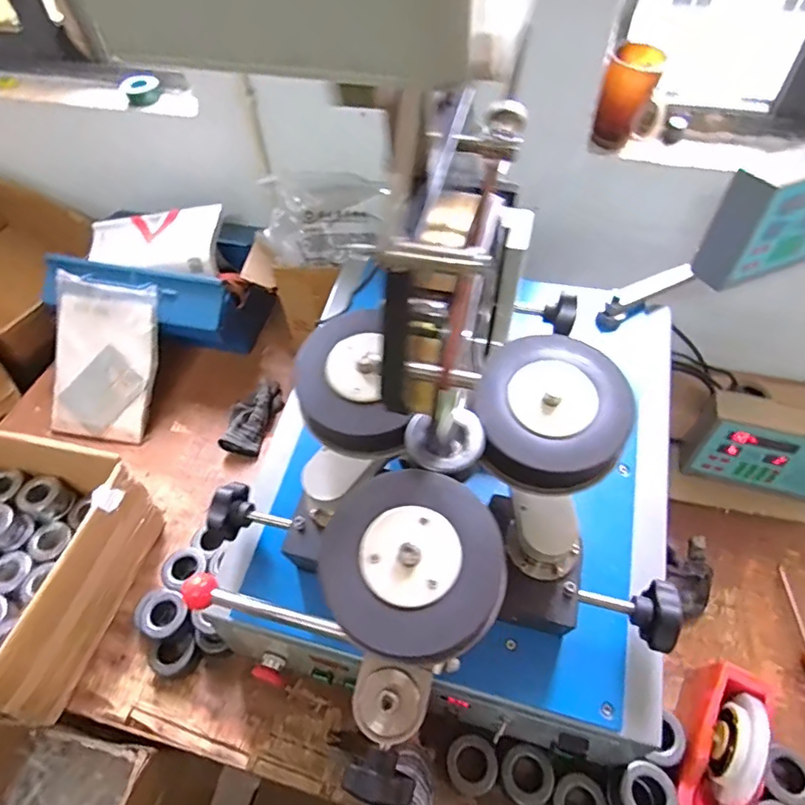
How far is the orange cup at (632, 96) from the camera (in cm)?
75.2
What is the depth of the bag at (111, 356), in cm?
94.9
